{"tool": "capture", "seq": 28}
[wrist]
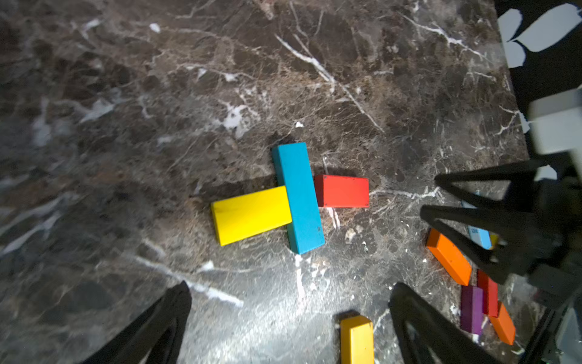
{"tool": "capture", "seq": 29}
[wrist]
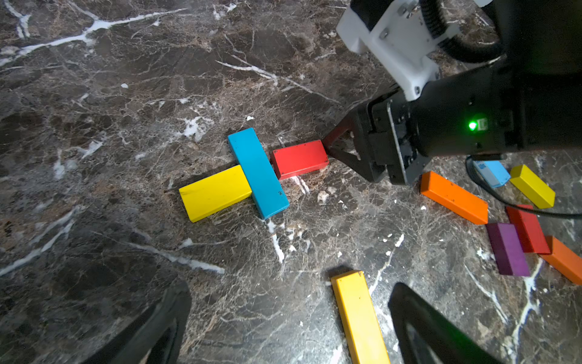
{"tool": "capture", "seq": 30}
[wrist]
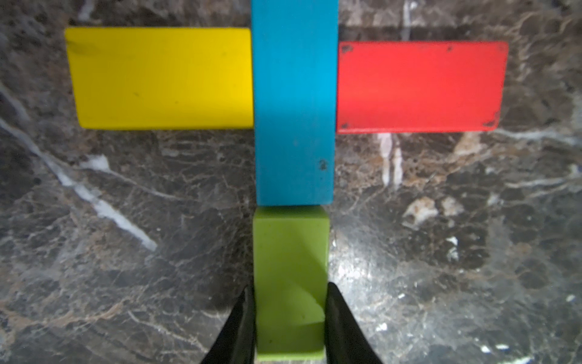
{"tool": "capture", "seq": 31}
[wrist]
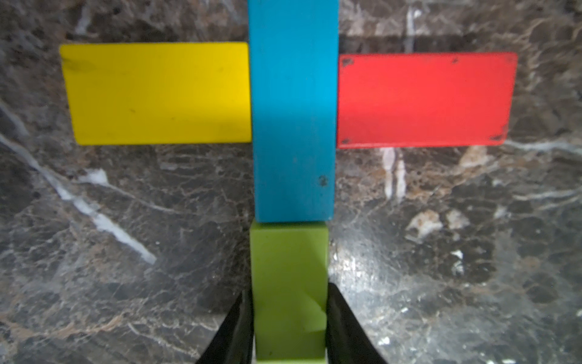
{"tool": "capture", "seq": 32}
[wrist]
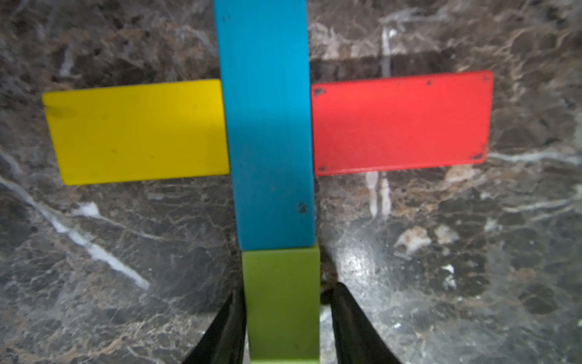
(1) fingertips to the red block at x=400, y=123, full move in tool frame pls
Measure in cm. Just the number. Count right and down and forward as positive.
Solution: (3.8, -7.2, 0.7)
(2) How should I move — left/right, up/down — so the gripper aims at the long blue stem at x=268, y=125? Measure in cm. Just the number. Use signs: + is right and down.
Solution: (-0.6, -7.1)
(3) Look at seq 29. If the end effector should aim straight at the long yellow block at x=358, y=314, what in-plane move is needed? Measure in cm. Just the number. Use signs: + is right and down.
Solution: (6.6, 10.1)
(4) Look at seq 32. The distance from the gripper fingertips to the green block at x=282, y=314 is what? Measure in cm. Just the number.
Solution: 1.4
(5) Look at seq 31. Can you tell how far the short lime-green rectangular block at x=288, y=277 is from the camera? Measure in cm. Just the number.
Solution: 7.9
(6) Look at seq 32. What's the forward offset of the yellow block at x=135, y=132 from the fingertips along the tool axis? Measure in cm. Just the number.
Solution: 0.6
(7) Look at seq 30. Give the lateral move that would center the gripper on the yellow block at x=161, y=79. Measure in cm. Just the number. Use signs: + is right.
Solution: -4.2
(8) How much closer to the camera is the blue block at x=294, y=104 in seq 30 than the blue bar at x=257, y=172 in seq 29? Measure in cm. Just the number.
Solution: 13.6
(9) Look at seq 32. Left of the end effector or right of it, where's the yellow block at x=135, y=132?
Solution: left
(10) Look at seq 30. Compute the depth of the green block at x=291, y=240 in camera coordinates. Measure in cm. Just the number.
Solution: 8.1
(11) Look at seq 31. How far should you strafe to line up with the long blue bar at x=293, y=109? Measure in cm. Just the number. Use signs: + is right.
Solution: 0.2
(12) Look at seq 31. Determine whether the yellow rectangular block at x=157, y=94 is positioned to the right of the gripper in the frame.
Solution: no
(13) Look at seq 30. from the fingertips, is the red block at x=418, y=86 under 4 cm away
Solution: no
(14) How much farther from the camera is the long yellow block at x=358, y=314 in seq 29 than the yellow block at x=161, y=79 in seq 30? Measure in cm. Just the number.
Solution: 11.7
